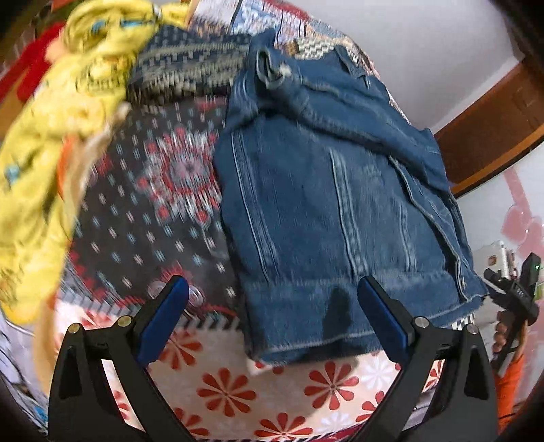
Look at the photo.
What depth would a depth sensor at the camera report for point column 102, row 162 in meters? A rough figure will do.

0.15 metres

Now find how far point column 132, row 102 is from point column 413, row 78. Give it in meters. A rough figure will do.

2.01 metres

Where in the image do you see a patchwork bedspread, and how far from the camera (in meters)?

column 163, row 190, 0.16 metres

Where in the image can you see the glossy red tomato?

I'd need a view that shows the glossy red tomato, and this one doesn't.

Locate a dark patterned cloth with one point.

column 190, row 68

